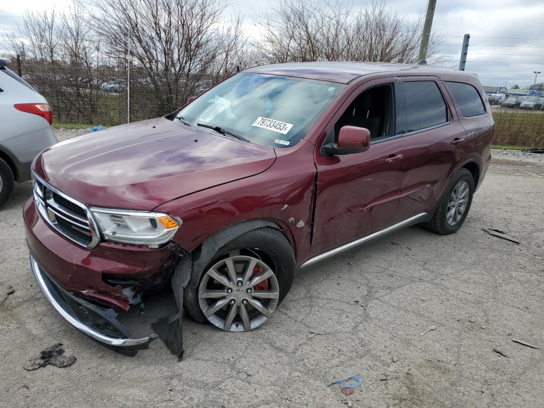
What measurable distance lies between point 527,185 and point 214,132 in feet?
22.3

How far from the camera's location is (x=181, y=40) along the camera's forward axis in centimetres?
1279

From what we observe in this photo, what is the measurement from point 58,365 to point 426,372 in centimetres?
229

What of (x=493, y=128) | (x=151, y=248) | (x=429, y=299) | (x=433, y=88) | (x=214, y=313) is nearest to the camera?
(x=151, y=248)

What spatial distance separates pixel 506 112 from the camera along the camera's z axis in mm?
13055

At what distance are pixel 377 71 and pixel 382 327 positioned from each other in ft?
7.24

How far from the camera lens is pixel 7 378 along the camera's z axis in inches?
96.3

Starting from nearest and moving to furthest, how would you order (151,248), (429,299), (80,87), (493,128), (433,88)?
(151,248) → (429,299) → (433,88) → (493,128) → (80,87)

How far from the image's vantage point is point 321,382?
2590 mm

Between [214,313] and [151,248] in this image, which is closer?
[151,248]

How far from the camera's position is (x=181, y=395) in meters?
2.41

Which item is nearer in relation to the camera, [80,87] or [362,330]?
[362,330]

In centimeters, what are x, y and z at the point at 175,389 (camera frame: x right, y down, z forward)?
(-55, 106, 245)

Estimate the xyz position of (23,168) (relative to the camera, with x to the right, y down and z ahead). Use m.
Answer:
(-2.85, -0.40, 4.90)

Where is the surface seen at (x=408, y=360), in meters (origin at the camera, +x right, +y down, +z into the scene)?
(0.91, 1.04, 2.85)

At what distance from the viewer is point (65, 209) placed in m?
2.63

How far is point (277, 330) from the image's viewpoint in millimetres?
3068

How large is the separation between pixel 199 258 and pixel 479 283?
280 cm

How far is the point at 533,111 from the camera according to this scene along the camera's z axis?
1288cm

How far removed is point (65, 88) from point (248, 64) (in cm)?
546

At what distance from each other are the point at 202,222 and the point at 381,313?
1734mm

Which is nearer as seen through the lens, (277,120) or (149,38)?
(277,120)

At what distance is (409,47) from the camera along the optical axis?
14.5 meters
